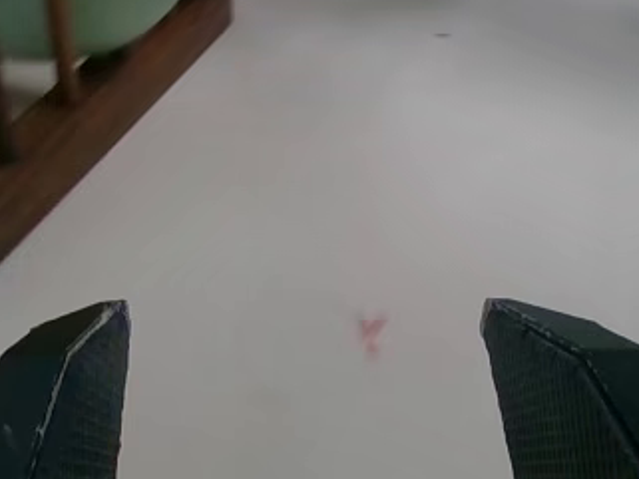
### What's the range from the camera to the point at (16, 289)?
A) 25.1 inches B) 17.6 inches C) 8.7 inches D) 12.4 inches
C)

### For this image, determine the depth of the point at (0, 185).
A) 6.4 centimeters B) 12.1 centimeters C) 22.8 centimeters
C)

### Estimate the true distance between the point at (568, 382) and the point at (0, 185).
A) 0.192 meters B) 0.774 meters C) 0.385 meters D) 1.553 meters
A)

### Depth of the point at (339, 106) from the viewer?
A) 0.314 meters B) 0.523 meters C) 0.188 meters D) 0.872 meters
A)

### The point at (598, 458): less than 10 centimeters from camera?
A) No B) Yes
B)

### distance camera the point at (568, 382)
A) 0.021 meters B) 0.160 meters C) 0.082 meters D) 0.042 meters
C)

